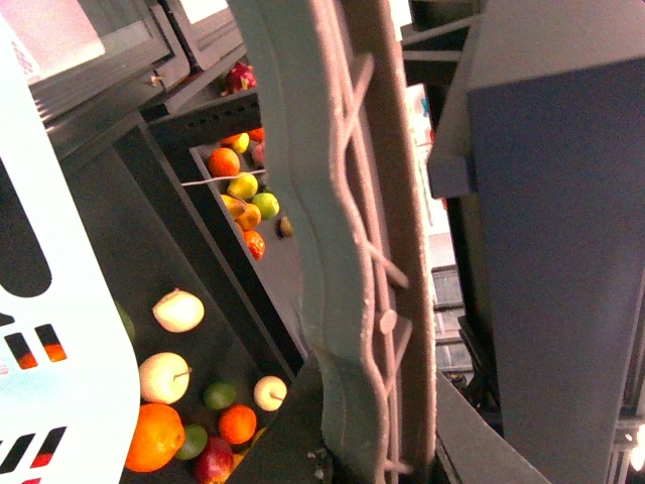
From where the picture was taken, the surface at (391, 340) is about 0.065 metres away.
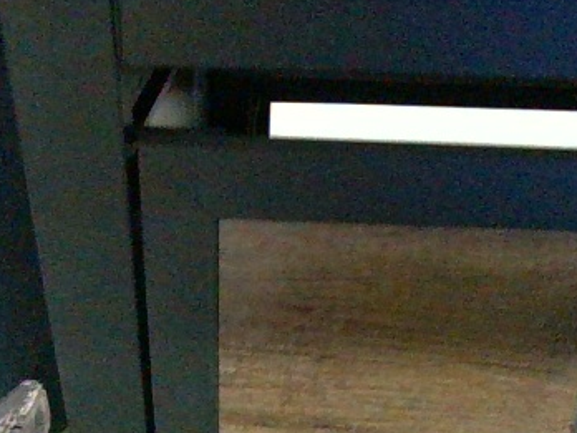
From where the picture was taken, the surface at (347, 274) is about 0.250 metres away.
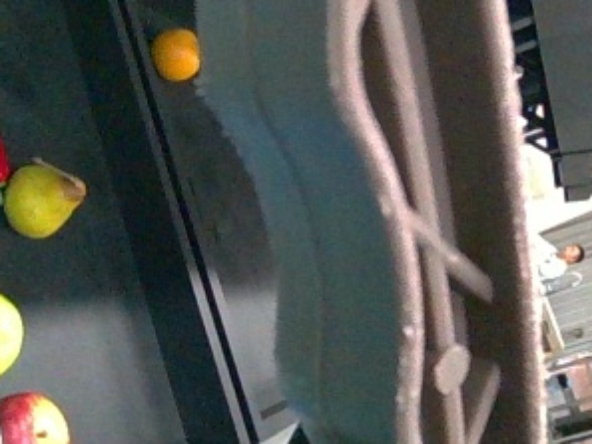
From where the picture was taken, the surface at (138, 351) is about 0.920 metres away.
